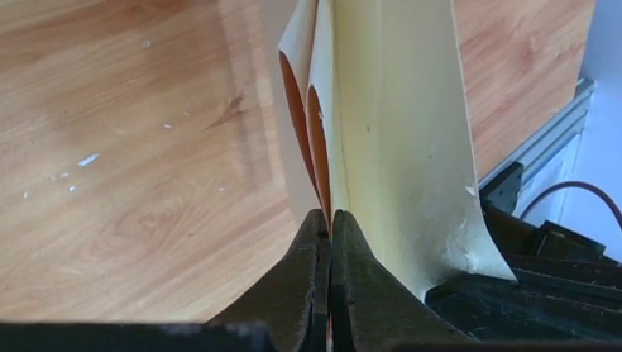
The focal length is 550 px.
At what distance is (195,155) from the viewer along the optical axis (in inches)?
10.72

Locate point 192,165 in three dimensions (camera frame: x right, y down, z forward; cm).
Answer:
(-5.8, -0.5, 27.3)

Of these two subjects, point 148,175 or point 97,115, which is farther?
point 148,175

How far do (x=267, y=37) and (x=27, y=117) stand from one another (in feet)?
0.38

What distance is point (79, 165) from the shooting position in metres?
0.23

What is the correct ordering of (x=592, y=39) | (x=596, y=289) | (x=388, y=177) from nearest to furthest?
(x=596, y=289) → (x=388, y=177) → (x=592, y=39)

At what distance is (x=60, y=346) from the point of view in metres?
0.03

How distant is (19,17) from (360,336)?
17.7cm

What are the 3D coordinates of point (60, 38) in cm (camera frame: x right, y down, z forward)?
(-9.2, -5.1, 20.3)

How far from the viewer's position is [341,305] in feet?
0.28

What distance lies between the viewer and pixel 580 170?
0.79 metres

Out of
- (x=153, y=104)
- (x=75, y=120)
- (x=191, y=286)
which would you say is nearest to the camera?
(x=75, y=120)

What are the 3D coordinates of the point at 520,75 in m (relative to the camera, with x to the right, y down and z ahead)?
(0.207, -0.099, 0.528)

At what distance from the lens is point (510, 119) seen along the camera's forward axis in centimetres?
55.0

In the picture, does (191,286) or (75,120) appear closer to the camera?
(75,120)

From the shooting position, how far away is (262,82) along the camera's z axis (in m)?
0.28

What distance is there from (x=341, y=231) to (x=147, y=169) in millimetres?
154

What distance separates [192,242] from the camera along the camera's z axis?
294 mm

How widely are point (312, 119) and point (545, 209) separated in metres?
0.71

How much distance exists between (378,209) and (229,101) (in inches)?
5.94

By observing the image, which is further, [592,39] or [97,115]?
[592,39]

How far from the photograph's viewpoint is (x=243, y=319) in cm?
7.8

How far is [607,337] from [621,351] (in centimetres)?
9.2
